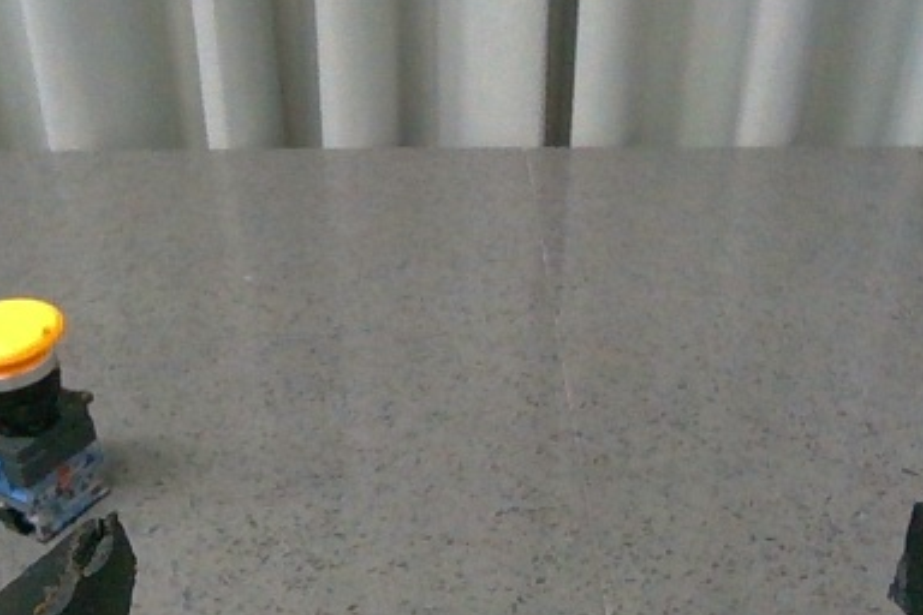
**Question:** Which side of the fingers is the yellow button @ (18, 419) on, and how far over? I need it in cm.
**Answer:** left by 13.6 cm

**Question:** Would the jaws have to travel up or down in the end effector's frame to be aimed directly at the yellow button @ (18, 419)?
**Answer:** down

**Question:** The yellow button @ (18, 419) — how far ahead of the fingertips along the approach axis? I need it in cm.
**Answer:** ~17.5 cm

